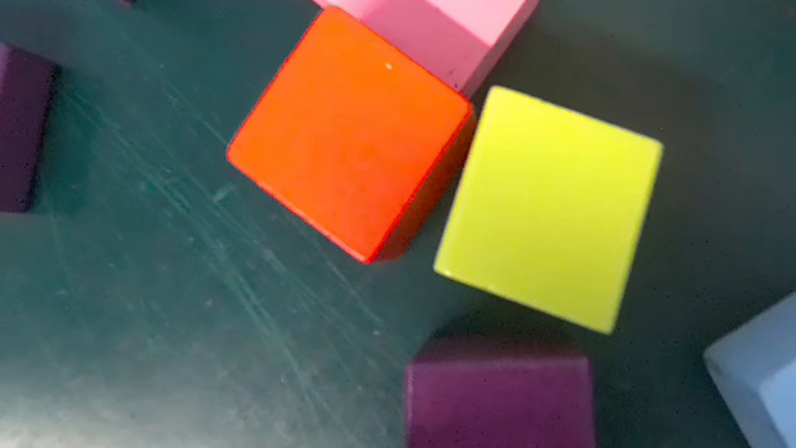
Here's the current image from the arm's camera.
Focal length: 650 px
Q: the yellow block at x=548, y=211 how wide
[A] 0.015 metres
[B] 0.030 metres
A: [B]
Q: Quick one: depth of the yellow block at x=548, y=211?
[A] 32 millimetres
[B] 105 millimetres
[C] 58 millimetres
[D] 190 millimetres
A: [B]
